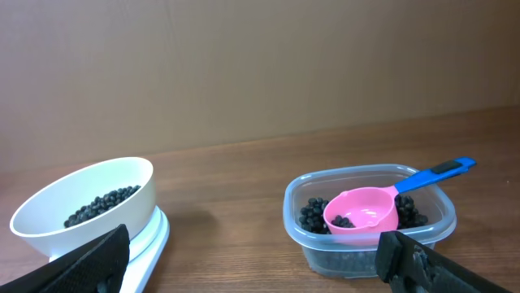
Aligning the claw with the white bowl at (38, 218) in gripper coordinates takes 285 mm left and 155 mm down.
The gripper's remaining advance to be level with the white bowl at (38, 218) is 195 mm.
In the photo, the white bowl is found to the left of the gripper.
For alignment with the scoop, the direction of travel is right.
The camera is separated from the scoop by 289 mm.
